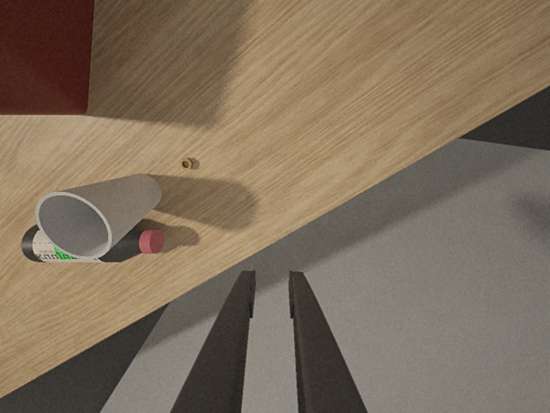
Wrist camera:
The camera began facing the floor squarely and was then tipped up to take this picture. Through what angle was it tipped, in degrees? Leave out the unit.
23

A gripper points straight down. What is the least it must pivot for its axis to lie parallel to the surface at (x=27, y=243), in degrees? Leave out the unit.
61

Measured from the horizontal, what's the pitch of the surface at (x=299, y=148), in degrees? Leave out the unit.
0

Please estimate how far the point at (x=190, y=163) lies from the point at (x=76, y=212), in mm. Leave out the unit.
120

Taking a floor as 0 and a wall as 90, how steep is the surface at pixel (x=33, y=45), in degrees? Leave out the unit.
90

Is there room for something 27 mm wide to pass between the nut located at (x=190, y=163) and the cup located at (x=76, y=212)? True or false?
true

